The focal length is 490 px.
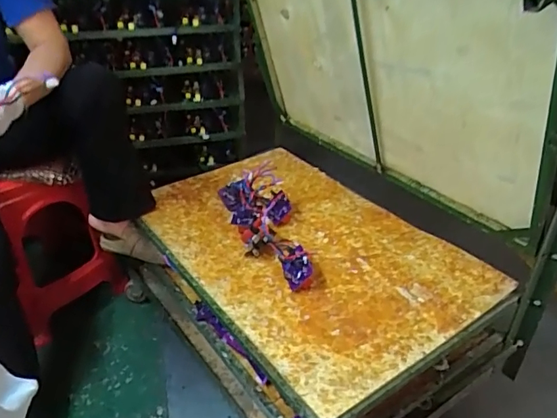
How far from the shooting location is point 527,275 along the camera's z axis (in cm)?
98.7

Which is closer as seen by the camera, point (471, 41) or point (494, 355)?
point (471, 41)

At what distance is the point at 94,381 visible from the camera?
4.172 ft

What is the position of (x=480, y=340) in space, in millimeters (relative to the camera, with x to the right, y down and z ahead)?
(436, 284, 1048)

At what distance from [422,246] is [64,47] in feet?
2.968

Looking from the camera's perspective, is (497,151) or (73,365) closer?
(497,151)

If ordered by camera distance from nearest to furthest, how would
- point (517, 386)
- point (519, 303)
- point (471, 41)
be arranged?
point (471, 41)
point (519, 303)
point (517, 386)

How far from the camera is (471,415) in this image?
112.2 centimetres

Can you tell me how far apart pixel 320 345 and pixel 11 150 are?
34.49 inches

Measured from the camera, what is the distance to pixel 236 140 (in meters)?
1.721

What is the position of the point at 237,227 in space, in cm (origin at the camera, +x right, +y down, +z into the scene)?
(-9.9, 4.5, 117.1)

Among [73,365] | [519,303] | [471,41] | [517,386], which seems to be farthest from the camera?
[73,365]

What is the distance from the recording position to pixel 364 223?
3.958ft

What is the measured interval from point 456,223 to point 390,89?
0.334 meters

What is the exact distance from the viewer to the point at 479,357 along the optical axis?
104.3cm

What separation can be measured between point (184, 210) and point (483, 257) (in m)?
0.736

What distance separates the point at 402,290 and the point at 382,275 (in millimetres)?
64

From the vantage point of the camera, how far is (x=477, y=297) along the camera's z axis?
978mm

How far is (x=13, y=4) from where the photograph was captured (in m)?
1.004

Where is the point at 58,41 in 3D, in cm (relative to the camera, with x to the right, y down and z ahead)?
(-47.0, -35.9, 103.9)

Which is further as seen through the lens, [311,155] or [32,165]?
[311,155]

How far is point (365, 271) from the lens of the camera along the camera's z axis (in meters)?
1.066

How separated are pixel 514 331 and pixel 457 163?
38.8 cm
